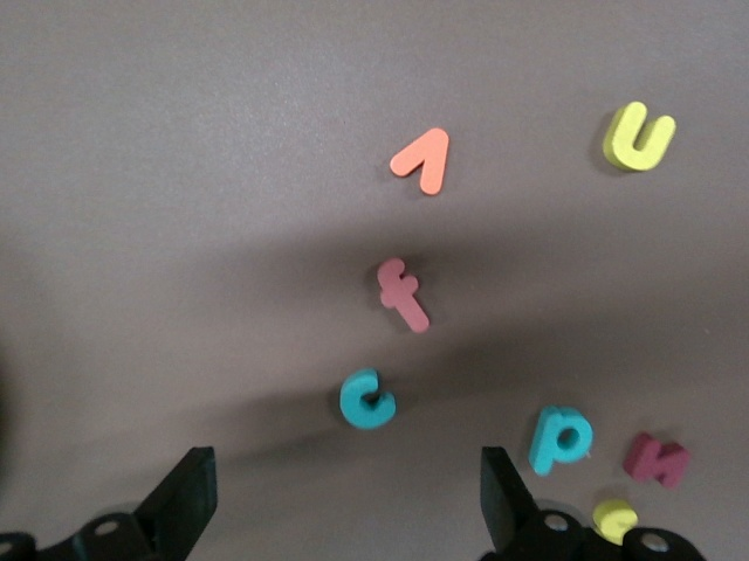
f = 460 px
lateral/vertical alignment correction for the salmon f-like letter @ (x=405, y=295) Right 2.2 cm, then up 5.6 cm
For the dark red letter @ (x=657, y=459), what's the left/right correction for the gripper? Right 14.3 cm
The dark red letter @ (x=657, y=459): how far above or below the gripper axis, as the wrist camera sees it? Down 2.5 cm
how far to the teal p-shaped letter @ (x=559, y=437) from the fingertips 10.8 cm
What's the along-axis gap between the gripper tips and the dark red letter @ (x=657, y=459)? 4.8 cm
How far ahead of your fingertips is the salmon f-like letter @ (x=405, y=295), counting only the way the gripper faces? 2.9 cm
